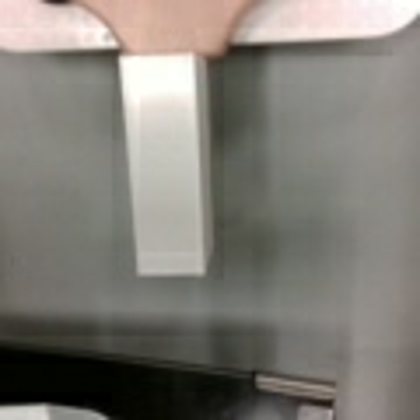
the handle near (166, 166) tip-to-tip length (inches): 2.3
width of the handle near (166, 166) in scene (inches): 0.8
